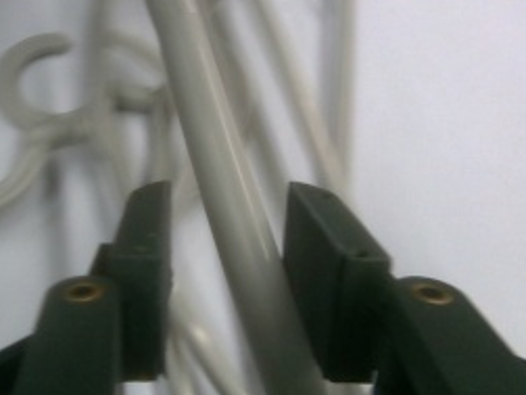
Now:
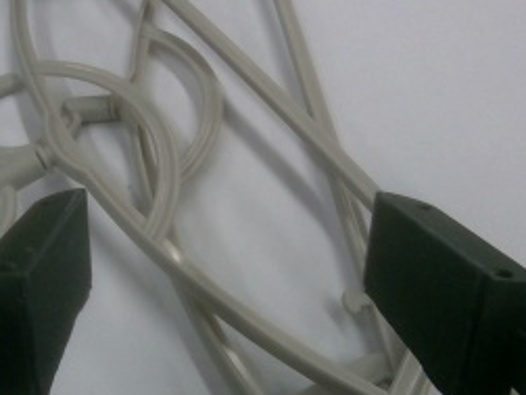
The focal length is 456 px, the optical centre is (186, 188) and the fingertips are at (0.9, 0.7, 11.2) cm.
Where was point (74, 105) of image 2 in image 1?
[116, 89]
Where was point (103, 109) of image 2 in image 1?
[143, 101]
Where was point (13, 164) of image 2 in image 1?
[42, 131]
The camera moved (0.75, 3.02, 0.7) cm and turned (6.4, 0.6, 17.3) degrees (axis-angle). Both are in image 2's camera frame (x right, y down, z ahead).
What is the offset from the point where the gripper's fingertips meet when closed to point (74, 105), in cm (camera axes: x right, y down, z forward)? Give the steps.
In image 1: (116, 89)
Lens distortion: small
Without the rotation = (116, 89) rotated by (-6.4, -0.6, -17.3) degrees = (94, 166)
Disparity in y = 166 - 105 = 61 px
Pixels from centre = 166 - 188 = -22 px
Depth = (focal length · move down - pixels from centre · move ahead) / disparity = (456 · 3.02 - (-22) · 0.7) / 61 = (1377.12 - (-15.4)) / 61 = 1392.52 / 61 = 22.8 cm
Right of the camera = (x - centre x) · depth / focal length = (74 - 186) · 22.8 / 456 = -5.6 cm
Down from the camera = (y - centre y) · depth / focal length = (105 - 188) · 22.8 / 456 = -4.2 cm
From the fingertips = (right, down, depth) - fingertips = (-5.6, -4.2, 22.8) - (0.9, 0.7, 11.2) = (-6.5, -4.9, 11.6) cm
Would the fingertips close on that exact spot? no
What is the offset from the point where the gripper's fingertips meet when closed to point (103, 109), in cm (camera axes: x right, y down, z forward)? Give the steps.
In image 1: (143, 101)
Lens distortion: small
Without the rotation = (143, 101) rotated by (-6.4, -0.6, -17.3) degrees = (123, 169)
Disparity in y = 169 - 109 = 60 px
Pixels from centre = 169 - 188 = -19 px
Depth = (focal length · move down - pixels from centre · move ahead) / disparity = (456 · 3.02 - (-19) · 0.7) / 60 = (1377.12 - (-13.3)) / 60 = 1390.42 / 60 = 23.2 cm
Right of the camera = (x - centre x) · depth / focal length = (103 - 186) · 23.2 / 456 = -4.2 cm
Down from the camera = (y - centre y) · depth / focal length = (109 - 188) · 23.2 / 456 = -4.0 cm
From the fingertips = (right, down, depth) - fingertips = (-4.2, -4.0, 23.2) - (0.9, 0.7, 11.2) = (-5.1, -4.7, 12.0) cm
Would the fingertips close on that exact spot? no
